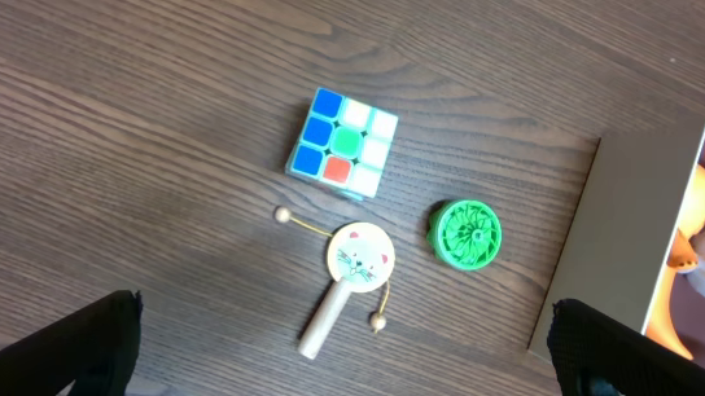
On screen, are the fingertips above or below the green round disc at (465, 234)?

below

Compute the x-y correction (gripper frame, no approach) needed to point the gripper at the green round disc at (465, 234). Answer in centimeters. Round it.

right: 9 cm; down: 11 cm

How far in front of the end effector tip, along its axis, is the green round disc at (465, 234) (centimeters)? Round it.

18 cm

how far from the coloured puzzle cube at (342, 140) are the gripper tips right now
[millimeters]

175 mm

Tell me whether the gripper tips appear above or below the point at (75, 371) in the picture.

above

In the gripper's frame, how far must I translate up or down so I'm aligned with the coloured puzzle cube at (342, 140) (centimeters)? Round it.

down: 3 cm

